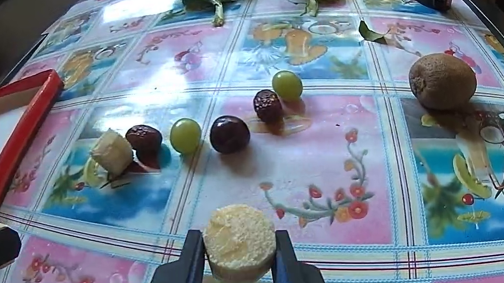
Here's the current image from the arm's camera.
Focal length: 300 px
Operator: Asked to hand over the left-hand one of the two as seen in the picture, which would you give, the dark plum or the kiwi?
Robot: The dark plum.
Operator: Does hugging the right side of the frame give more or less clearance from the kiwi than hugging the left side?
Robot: Less.
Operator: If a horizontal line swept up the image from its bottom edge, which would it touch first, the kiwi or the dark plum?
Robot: The dark plum.
